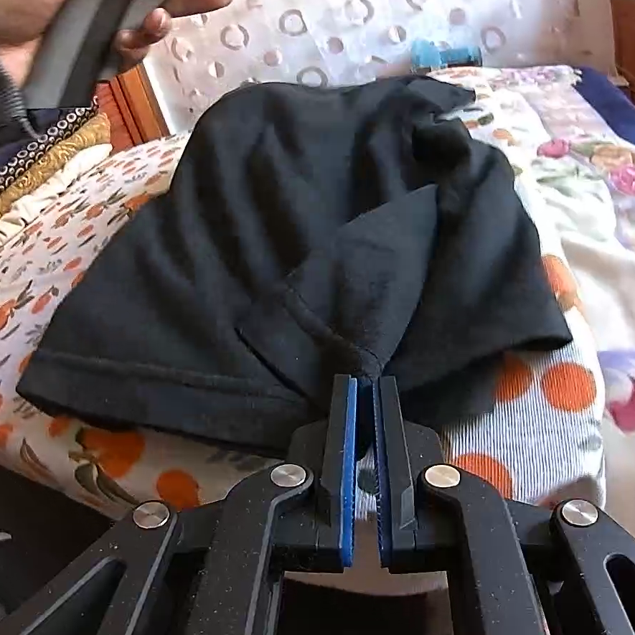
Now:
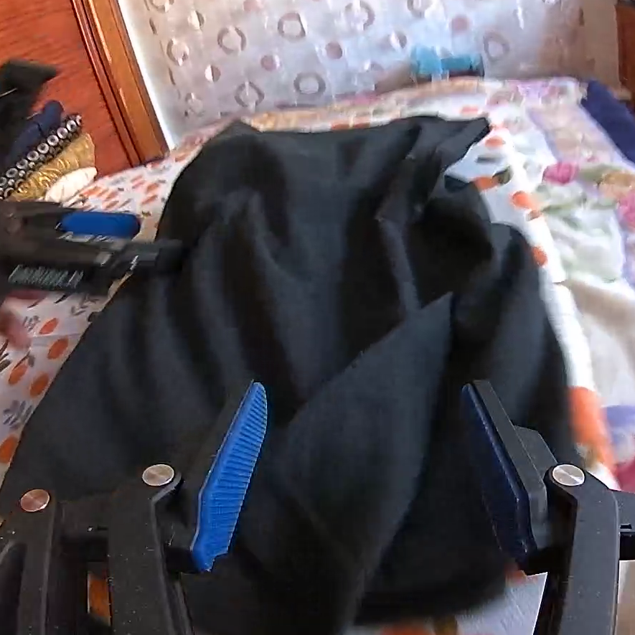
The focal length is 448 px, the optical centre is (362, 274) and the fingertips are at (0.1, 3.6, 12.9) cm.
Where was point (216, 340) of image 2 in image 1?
[237, 231]
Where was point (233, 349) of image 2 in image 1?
[253, 237]
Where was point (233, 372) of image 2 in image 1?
[253, 253]
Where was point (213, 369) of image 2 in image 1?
[235, 252]
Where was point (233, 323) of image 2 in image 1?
[254, 218]
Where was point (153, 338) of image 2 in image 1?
[185, 232]
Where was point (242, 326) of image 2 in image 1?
[261, 220]
